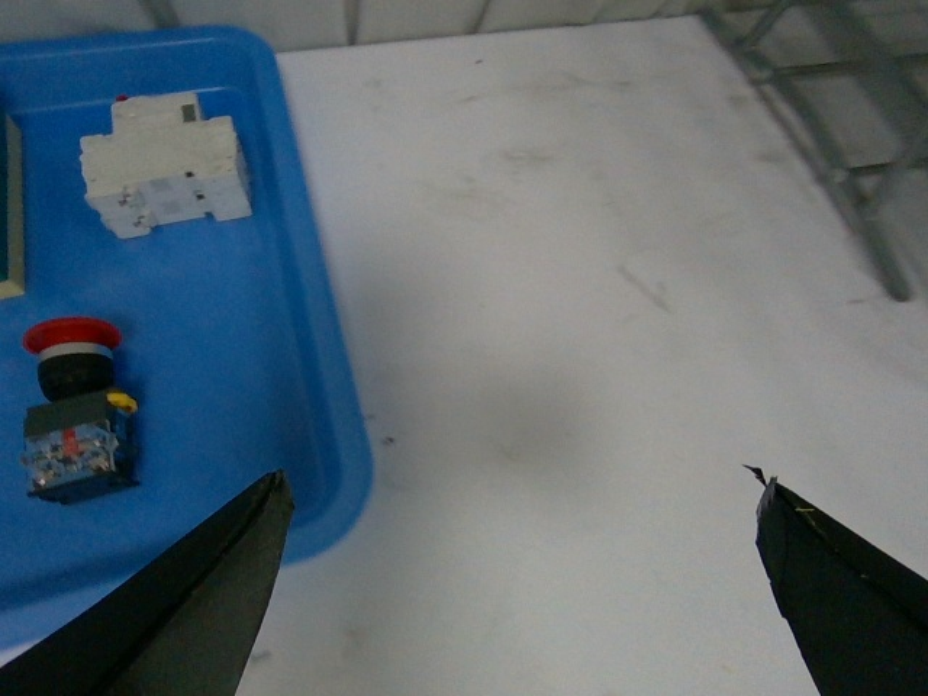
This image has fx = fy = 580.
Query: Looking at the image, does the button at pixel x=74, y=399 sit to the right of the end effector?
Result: nope
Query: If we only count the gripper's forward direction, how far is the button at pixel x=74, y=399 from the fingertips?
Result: About 0.124 m, forward only.
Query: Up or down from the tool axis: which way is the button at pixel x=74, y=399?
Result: The gripper should go down.
